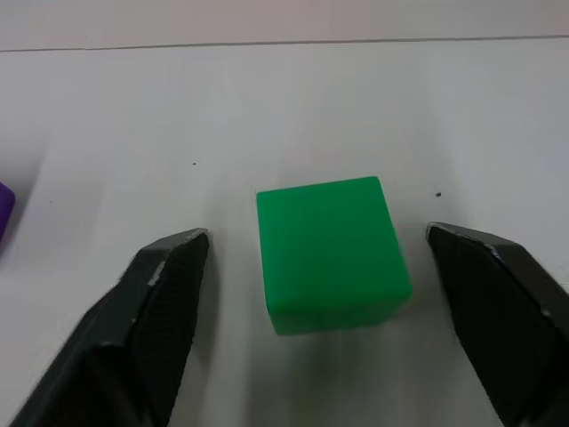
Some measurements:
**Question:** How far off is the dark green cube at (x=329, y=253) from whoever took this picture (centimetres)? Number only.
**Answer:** 7.4

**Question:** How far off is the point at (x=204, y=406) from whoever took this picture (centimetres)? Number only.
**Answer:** 7.9

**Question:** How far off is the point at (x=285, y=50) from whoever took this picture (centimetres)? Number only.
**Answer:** 13.7

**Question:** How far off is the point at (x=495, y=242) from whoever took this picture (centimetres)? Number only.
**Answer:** 7.4

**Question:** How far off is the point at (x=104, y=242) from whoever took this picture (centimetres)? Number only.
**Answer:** 9.9

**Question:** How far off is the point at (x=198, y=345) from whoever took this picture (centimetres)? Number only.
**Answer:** 8.6

